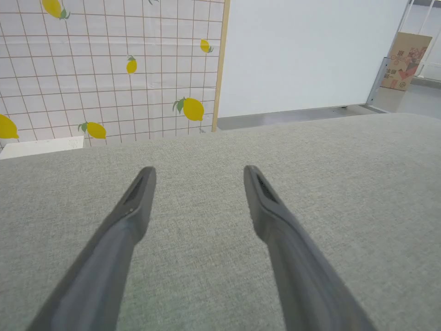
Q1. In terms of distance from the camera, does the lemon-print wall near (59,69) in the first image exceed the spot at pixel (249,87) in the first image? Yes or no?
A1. no

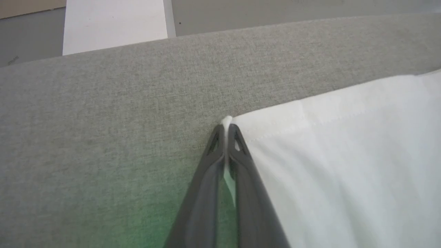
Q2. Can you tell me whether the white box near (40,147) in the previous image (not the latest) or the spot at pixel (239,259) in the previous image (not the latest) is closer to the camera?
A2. spot at pixel (239,259) in the previous image (not the latest)

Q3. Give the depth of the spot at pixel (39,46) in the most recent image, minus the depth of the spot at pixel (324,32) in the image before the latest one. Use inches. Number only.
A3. -23.4

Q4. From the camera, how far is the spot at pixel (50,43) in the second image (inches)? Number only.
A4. 19.2

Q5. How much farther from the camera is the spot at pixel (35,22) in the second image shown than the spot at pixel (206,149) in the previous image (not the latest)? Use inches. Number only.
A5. 9.7

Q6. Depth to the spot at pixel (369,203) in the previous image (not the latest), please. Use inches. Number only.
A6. 7.8

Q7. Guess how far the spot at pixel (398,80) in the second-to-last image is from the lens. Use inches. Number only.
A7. 87.1

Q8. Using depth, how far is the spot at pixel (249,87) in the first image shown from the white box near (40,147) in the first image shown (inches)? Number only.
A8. 33.8

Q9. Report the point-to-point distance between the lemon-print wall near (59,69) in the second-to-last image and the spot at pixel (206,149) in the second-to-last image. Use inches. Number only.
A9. 22.4

